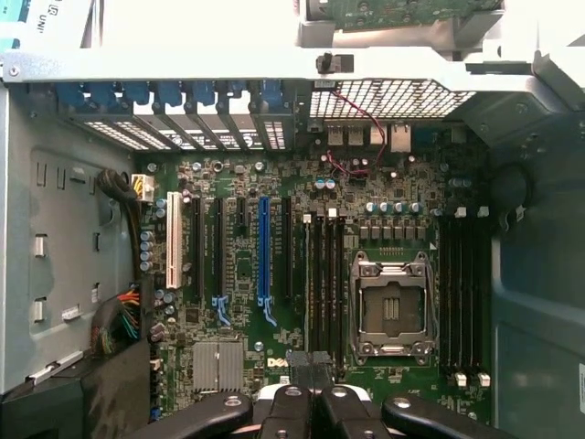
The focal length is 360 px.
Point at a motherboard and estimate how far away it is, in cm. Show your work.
Pixel: (277, 255)
Opposite edges: (155, 280), (480, 276)
Span in the image = √((480 − 155)² + (280 − 276)²) = 325 px
Actual span ≈ 29.8 cm
Depth = focal length × actual span / span in the image = 360 × 29.8 / 325 = 33.0 cm
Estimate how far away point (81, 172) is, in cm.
25.6
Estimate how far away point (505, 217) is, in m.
0.307
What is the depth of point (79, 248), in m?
0.254
